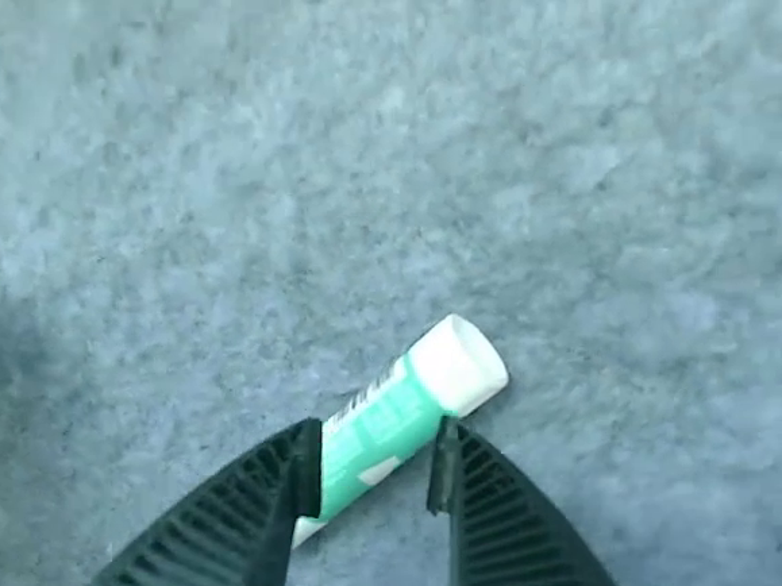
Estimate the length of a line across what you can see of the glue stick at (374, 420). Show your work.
Actual size ≈ 1.9 cm
Opposite edges: (355, 396), (404, 459)
Size in the image = √((404 − 355)² + (459 − 396)²) = 80 px
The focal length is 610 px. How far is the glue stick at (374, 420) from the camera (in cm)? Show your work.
Depth = focal length × actual size / size in the image = 610 × 1.9 / 80 = 14.5 cm
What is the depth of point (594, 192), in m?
0.133
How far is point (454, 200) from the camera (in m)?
0.145
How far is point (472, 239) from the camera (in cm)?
14.5
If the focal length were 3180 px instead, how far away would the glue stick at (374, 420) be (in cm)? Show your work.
Depth = focal length × actual size / size in the image = 3180 × 1.9 / 80 = 75.5 cm
